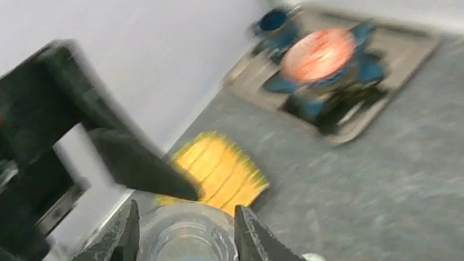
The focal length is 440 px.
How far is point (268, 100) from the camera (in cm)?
81.7
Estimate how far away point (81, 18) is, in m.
0.769
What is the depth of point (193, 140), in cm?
82.4
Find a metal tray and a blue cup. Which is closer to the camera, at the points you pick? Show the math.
Metal tray: pixel (403, 46), depth ≈ 72.4 cm
Blue cup: pixel (278, 31), depth ≈ 83.4 cm
Compare the depths: 72.4 < 83.4
Closer to the camera: metal tray
